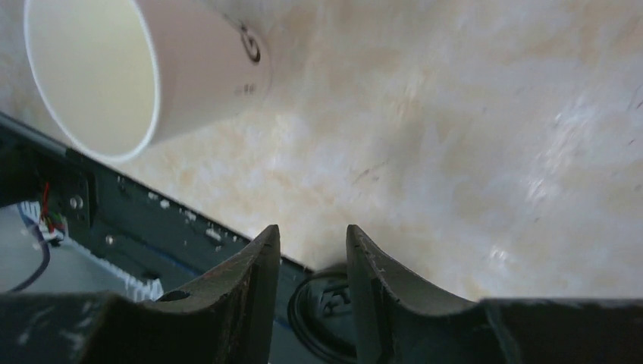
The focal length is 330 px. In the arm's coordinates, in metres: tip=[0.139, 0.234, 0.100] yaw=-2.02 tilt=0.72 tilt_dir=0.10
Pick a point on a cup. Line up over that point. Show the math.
Cup: at (103, 51)
Spot straight below the gripper: (368, 182)
Error right in the image ~ -0.129 m
Error up in the image ~ 0.081 m
Image right, in the arm's axes = (cos(yaw), sin(yaw)) = (cos(-2.02), sin(-2.02)) = (-0.434, -0.901)
Image up, in the arm's axes = (-sin(yaw), cos(yaw)) = (0.901, -0.434)
Move = error right * image right + error up * image up = -0.129 * (-0.434, -0.901) + 0.081 * (0.901, -0.434) = (0.129, 0.081) m
Goal = tip + move = (0.139, 0.234) + (0.129, 0.081) = (0.268, 0.315) m
Distance to move = sqrt(0.129**2 + 0.081**2) = 0.152 m
Already lined up (within 0.02 m)? 0.152 >= 0.02, so no
